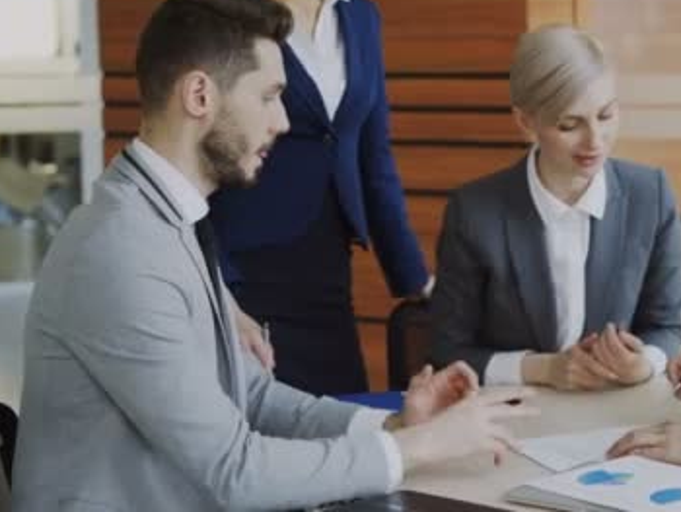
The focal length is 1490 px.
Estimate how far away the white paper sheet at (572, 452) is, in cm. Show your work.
Edge pixels: (513, 445), (630, 430)
True span ≈ 19.3 cm
Span in the image = √((630 − 513)² + (445 − 430)²) = 118 px
Distance = focal length × true span ÷ span in the image = 1490 × 19.3 ÷ 118 = 243.7 cm
